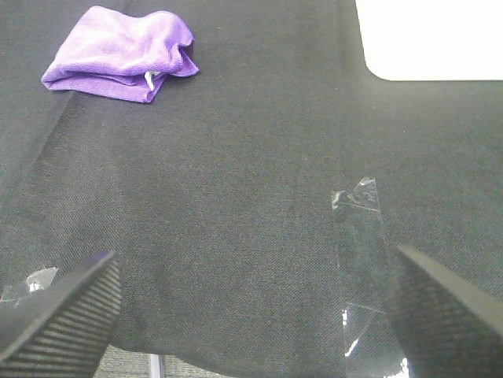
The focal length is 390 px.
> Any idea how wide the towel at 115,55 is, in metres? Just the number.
0.153
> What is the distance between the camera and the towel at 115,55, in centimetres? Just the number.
45.3
